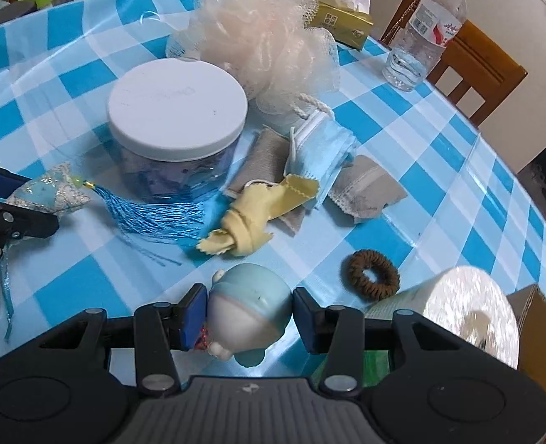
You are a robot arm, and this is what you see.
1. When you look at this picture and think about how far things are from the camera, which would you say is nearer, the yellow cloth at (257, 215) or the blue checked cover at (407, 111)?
Pretty sure it's the yellow cloth.
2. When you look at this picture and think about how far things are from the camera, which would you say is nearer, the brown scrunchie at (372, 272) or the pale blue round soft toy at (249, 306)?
Pretty sure it's the pale blue round soft toy.
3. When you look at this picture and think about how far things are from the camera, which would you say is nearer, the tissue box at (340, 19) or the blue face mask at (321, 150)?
Pretty sure it's the blue face mask.
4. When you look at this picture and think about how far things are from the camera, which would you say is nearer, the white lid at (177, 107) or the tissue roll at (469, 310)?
Pretty sure it's the tissue roll.
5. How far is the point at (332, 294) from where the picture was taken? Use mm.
234 mm or so.
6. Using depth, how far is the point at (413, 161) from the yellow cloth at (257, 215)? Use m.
0.234 m or so.
